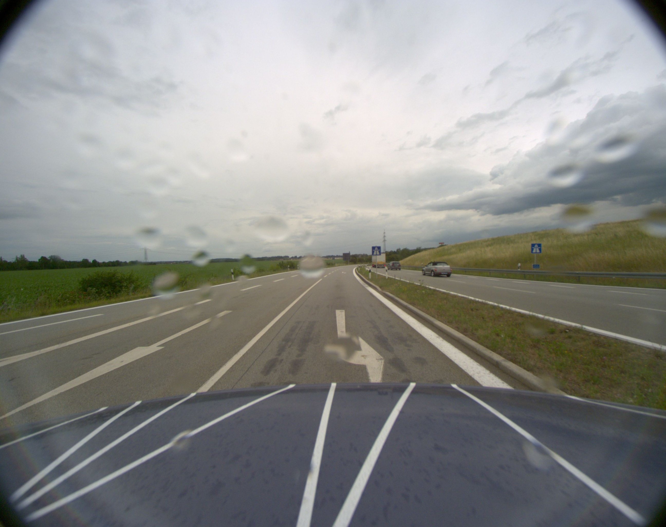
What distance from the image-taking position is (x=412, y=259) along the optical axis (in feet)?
193

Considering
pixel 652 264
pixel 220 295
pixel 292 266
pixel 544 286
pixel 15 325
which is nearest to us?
pixel 15 325

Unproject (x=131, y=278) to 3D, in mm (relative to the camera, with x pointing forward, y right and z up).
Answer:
(14234, -12357, -739)

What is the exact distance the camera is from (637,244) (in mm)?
22051

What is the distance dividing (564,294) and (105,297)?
22670 millimetres

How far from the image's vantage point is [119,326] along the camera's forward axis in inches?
245

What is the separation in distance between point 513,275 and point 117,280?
3066 cm

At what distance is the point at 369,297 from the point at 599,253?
85.4 ft

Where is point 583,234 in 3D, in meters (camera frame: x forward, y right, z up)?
(31.83, 33.97, 4.34)

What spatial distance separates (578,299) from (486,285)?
19.7 feet

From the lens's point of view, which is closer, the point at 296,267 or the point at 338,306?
the point at 338,306

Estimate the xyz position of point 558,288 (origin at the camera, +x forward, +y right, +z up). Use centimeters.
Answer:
(1341, 1283, -127)

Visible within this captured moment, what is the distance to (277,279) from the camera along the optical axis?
2170cm

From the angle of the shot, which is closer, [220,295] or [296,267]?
[220,295]

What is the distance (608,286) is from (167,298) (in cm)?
2448

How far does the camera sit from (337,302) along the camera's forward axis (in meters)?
9.43

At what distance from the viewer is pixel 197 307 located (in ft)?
28.6

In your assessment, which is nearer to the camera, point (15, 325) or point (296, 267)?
point (15, 325)

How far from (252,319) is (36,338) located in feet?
16.3

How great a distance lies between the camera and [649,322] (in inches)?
224

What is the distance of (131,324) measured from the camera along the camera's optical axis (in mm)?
6499

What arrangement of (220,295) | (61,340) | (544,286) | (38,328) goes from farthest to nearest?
(544,286), (220,295), (38,328), (61,340)

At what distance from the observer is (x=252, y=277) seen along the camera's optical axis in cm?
2452
